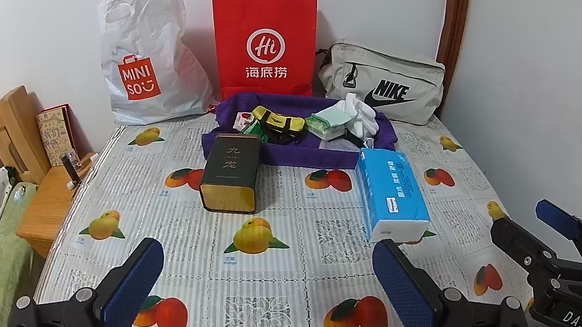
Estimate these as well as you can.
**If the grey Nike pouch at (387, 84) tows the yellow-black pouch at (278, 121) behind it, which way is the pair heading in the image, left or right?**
right

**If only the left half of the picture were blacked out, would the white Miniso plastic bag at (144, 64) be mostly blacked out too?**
yes

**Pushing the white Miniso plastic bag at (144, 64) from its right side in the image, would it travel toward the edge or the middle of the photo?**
the edge

